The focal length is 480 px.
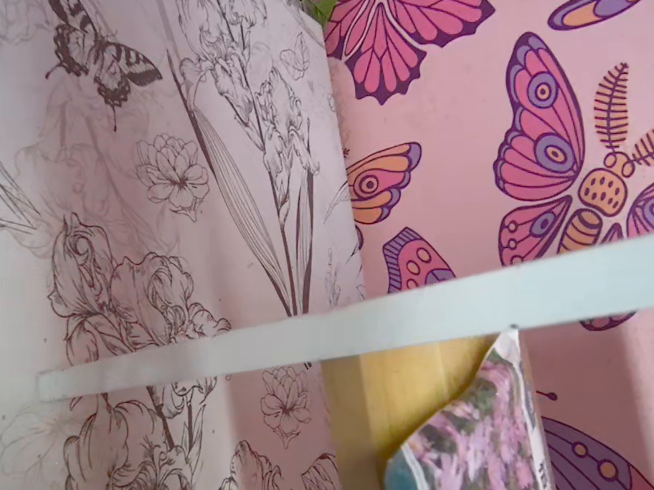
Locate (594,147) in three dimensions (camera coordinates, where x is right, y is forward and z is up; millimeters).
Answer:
(217, 472, 74)

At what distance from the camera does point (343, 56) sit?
0.587 metres

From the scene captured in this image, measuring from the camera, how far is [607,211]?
465 millimetres

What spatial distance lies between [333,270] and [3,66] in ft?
1.040

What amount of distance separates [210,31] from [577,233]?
349 millimetres

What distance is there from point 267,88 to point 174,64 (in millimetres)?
115

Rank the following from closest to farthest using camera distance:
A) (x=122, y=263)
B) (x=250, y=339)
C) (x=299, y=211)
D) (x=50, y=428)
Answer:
1. (x=250, y=339)
2. (x=50, y=428)
3. (x=122, y=263)
4. (x=299, y=211)

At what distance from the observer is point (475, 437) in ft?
0.508

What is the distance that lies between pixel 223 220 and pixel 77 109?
4.85 inches

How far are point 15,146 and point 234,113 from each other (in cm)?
19.2

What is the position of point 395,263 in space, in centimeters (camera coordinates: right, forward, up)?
(6.8, 54.7, -2.1)

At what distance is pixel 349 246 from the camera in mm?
512

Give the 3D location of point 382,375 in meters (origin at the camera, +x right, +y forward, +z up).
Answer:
(0.014, 0.133, -0.033)

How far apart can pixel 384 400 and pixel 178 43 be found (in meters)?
0.301

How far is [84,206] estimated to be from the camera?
0.245 meters

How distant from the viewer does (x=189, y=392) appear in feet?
0.919

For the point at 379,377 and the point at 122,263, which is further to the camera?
the point at 122,263

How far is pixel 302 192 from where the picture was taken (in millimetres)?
451

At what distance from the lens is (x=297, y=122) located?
0.472 metres

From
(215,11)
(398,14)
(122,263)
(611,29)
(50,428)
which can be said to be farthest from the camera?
(398,14)

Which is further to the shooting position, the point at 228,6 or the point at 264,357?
the point at 228,6

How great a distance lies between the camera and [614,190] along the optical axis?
18.27 inches

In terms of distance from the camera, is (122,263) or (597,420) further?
(597,420)
